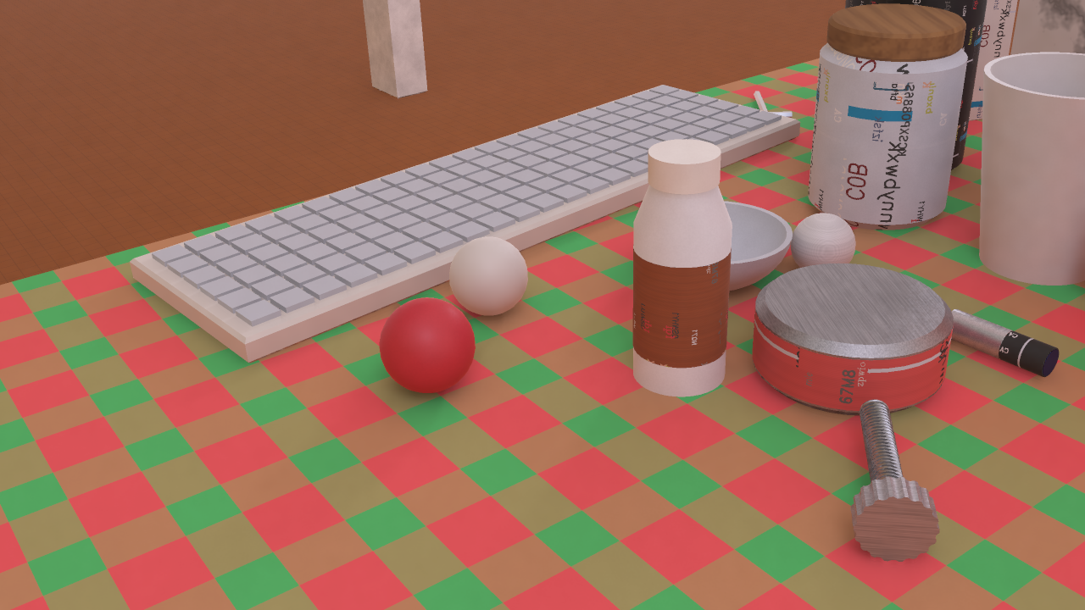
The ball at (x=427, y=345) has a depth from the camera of 47.1 centimeters.
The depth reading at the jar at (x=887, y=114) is 59.7 centimeters.
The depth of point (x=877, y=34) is 58.4 centimeters.
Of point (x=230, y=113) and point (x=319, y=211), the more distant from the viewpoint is point (x=230, y=113).
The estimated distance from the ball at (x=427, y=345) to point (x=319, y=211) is 20.8 centimeters.
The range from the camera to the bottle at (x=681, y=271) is 45.8 centimeters.
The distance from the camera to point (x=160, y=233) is 222.8 centimeters.
